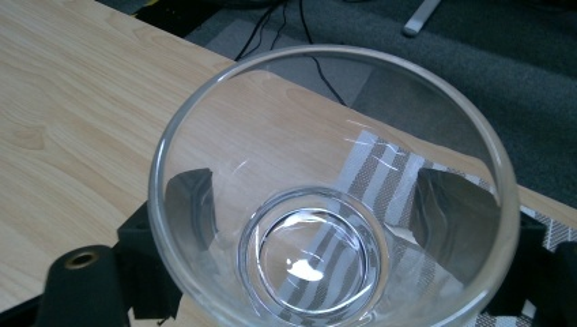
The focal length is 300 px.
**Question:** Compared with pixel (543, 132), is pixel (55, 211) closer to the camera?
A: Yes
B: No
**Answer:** A

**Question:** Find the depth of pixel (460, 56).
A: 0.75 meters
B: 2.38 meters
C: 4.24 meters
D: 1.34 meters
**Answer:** D

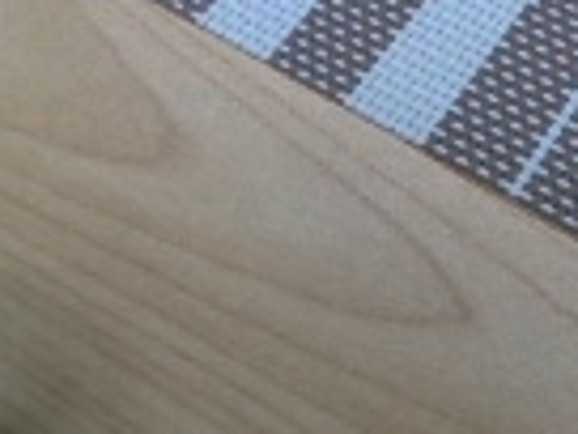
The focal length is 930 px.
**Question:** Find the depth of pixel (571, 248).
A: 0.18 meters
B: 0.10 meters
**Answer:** B

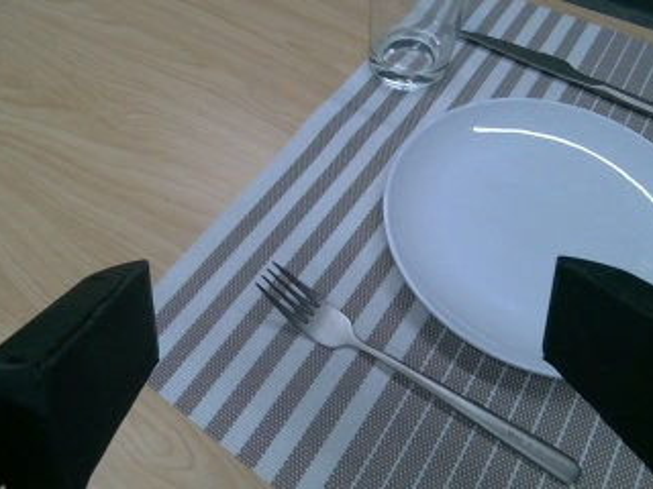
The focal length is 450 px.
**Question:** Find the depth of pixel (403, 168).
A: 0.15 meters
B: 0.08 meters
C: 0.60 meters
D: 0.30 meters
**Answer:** D

